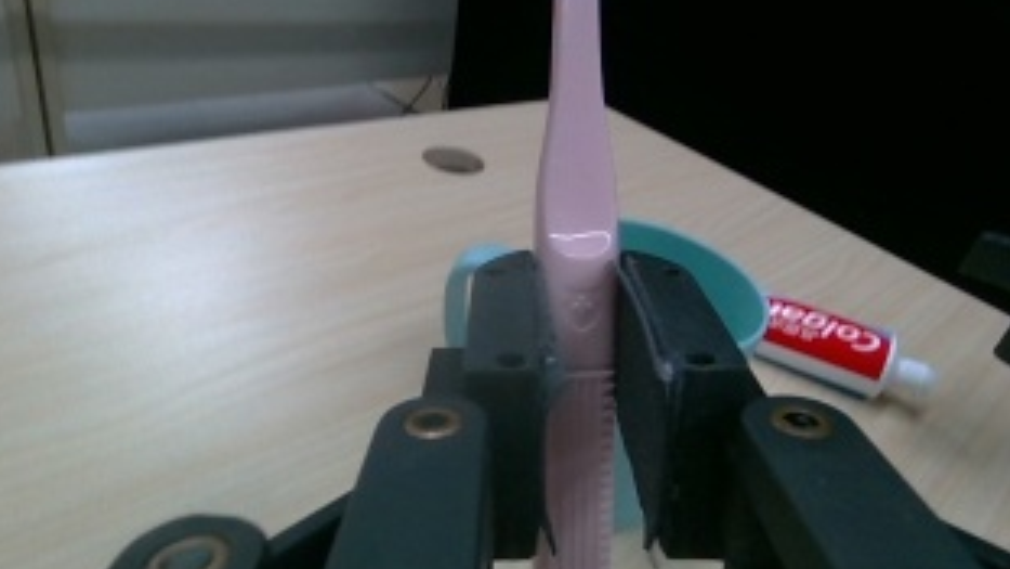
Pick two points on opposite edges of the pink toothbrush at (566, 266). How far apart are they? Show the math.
Real size ≈ 1.0 cm
Edge pixels: (540, 266), (615, 266)
Size in the image = 615 - 540 = 75 px
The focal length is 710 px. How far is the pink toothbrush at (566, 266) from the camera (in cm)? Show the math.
Distance = focal length × real size / size in the image = 710 × 1.0 / 75 = 9.5 cm
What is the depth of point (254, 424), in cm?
29.0
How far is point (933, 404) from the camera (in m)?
0.403
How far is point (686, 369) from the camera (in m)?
0.073
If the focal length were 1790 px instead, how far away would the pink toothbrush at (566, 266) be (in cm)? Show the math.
Distance = focal length × real size / size in the image = 1790 × 1.0 / 75 = 23.9 cm
